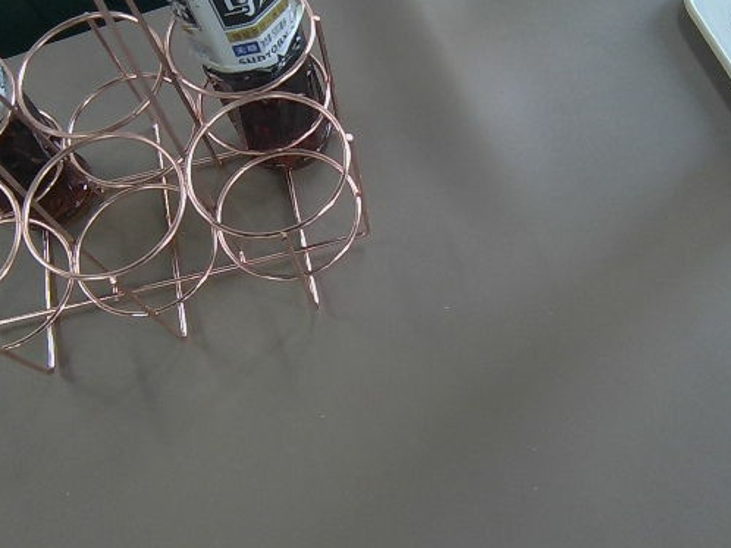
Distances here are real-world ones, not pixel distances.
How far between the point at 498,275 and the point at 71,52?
376mm

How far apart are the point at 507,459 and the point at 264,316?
0.581 ft

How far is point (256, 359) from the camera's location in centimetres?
43.9

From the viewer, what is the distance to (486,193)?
18.45 inches

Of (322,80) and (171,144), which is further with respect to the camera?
(171,144)

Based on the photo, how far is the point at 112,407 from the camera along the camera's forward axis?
0.435 m

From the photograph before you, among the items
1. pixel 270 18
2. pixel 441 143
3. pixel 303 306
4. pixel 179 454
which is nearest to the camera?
pixel 270 18

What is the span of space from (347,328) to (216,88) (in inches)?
6.66

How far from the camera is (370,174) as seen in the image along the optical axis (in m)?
0.481

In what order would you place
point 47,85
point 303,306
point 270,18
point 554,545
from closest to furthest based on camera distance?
point 270,18, point 554,545, point 303,306, point 47,85

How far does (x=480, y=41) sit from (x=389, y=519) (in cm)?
34.5

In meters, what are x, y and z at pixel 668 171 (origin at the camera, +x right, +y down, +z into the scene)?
(0.205, -0.070, 0.464)

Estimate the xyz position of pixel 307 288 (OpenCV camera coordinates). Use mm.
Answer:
(-38, 10, 452)

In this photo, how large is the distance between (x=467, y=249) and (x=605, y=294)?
0.092 metres

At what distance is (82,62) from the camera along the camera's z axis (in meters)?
0.535

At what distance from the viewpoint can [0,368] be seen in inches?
17.73

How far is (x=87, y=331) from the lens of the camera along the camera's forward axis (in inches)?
17.92

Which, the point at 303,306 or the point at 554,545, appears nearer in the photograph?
the point at 554,545

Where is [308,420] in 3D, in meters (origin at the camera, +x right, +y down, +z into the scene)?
(-0.035, 0.091, 0.423)

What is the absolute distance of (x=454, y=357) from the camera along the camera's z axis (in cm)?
43.0

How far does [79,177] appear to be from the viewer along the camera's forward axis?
0.460m

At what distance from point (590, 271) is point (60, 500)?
0.362m

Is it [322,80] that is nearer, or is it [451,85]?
[322,80]
